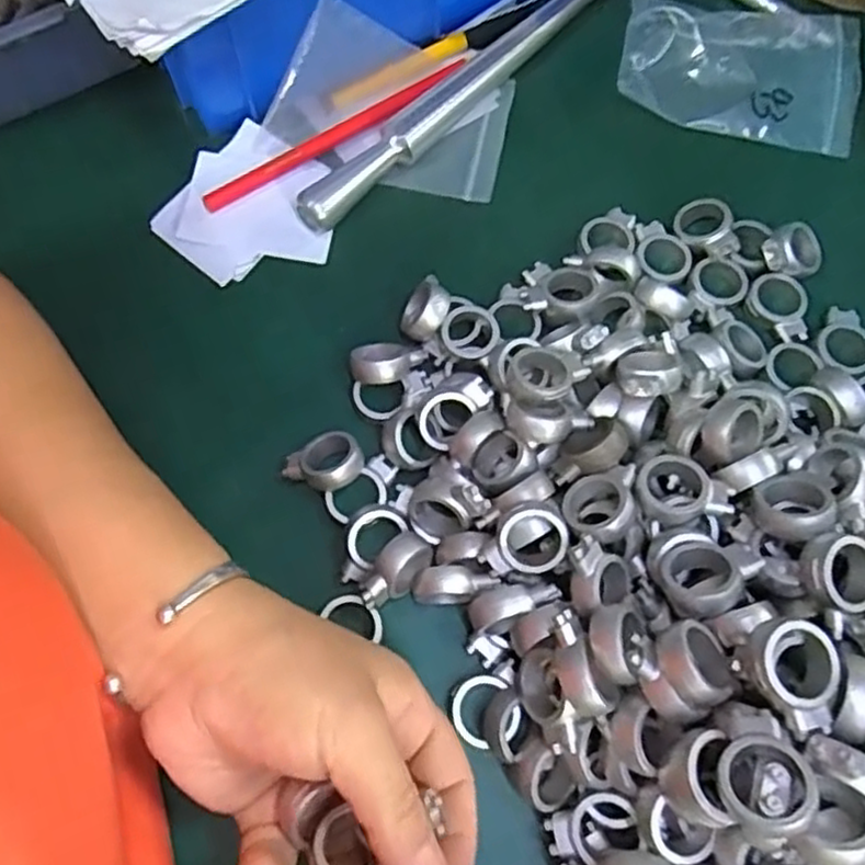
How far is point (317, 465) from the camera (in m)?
0.308
